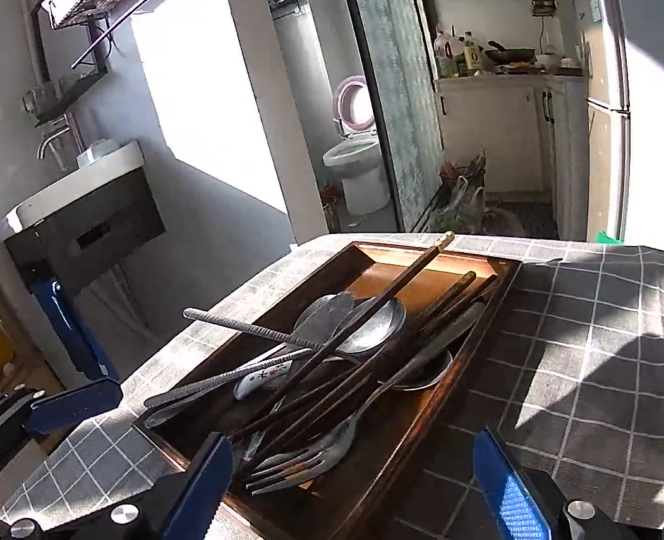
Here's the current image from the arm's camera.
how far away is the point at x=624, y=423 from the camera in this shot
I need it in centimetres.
16.5 cm
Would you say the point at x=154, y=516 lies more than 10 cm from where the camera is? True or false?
false
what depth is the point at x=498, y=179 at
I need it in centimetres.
197.2 cm
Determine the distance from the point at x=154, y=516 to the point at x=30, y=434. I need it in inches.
5.7 in
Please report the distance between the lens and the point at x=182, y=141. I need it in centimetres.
78.7 cm
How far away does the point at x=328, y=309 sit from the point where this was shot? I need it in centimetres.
30.1 cm
